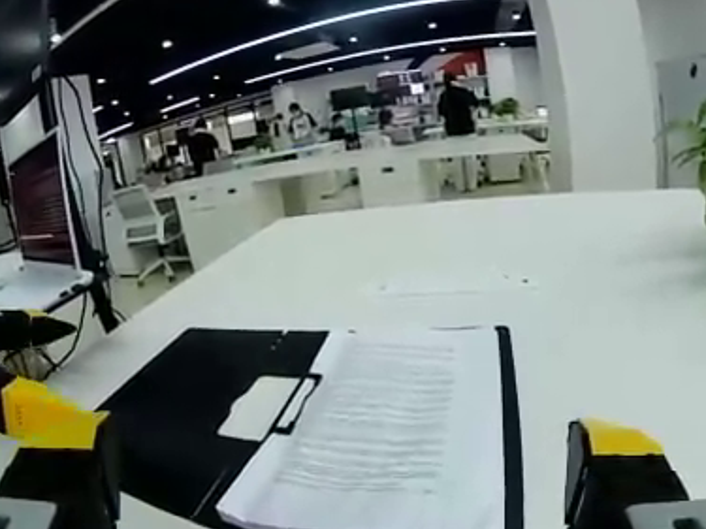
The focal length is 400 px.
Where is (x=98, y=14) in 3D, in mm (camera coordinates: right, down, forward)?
(-2345, -2336, 2586)

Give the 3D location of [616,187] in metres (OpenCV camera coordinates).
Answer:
(1.910, -0.540, 2.376)

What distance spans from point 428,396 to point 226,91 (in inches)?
242.92

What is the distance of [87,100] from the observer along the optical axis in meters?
3.962

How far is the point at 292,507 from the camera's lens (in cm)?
26.0

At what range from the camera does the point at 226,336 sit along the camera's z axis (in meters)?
0.578

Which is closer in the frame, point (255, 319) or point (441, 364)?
point (441, 364)

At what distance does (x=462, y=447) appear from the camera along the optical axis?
11.49 inches

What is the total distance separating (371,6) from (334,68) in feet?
4.913

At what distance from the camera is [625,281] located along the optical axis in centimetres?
50.3

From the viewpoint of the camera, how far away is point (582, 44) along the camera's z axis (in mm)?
2073

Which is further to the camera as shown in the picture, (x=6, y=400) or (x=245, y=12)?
(x=245, y=12)

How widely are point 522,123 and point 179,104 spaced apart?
497.4 cm

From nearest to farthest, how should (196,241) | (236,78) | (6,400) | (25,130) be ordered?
(6,400) < (196,241) < (25,130) < (236,78)

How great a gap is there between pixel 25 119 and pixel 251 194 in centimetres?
342.4

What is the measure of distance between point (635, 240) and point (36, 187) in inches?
44.67

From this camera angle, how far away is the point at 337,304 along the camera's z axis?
2.037ft

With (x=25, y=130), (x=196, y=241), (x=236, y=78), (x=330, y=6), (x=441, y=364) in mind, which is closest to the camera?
(x=441, y=364)

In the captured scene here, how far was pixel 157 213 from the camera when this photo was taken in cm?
302.2

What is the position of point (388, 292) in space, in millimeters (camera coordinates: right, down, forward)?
(57, 45, 631)

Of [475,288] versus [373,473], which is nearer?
[373,473]

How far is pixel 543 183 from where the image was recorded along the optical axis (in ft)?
13.946

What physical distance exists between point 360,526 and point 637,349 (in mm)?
351
